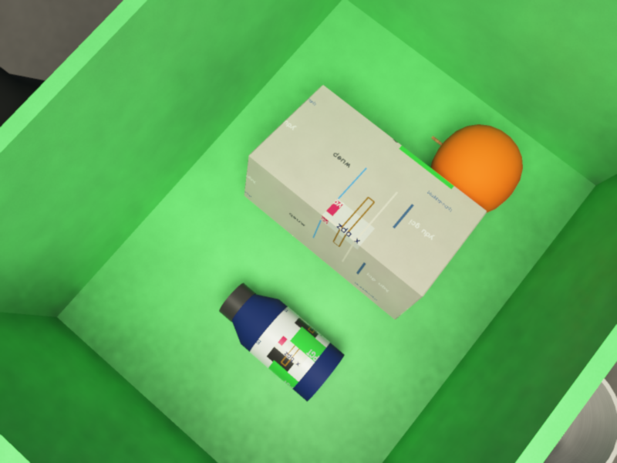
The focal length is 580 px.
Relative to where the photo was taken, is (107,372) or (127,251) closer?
(107,372)

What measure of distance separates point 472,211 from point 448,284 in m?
0.08

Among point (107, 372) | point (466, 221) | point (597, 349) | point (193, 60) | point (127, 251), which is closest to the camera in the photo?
point (597, 349)

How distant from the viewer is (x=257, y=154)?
0.42m

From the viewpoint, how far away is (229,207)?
50.6 cm

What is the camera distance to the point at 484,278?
0.49 meters

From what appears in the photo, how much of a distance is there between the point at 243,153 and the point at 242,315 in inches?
5.87

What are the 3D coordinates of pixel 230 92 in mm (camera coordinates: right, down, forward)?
(-63, -113, 473)

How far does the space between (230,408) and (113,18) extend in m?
0.31

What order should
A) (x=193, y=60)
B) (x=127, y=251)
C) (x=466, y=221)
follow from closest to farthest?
1. (x=193, y=60)
2. (x=466, y=221)
3. (x=127, y=251)

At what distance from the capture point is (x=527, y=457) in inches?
10.29

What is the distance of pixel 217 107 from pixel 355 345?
225 millimetres

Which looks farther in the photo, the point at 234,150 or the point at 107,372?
the point at 234,150

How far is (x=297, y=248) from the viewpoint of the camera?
499 millimetres

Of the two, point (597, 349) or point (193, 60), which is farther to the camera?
point (193, 60)

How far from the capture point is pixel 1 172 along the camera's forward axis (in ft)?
0.99

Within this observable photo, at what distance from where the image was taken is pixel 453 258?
0.50 metres

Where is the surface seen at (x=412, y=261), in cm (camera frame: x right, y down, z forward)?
(7.3, 2.1, 41.2)

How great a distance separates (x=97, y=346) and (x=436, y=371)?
0.28 m

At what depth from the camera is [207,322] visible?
488mm

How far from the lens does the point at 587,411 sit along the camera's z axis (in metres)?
0.44

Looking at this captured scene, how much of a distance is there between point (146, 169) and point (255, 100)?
0.13 metres

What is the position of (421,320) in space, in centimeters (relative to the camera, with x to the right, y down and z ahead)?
(9.4, 7.4, 48.7)
